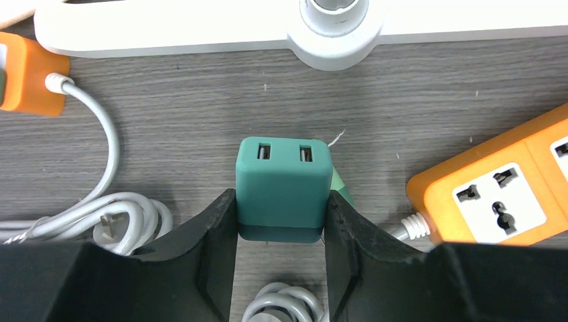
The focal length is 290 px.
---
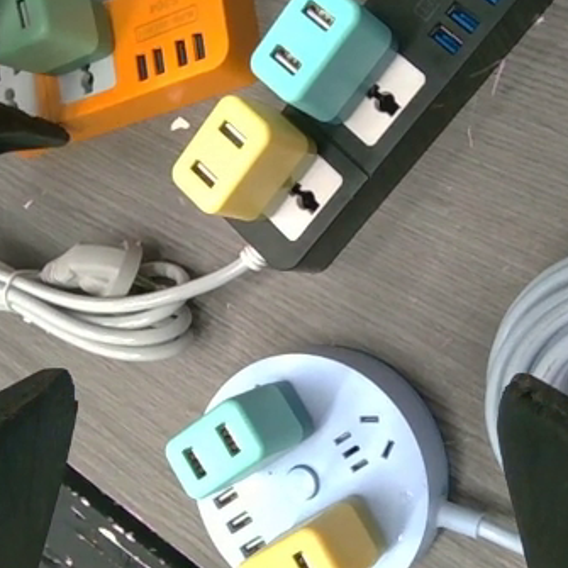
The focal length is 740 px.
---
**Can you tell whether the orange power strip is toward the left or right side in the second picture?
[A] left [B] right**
A

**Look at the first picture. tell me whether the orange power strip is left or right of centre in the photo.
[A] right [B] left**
A

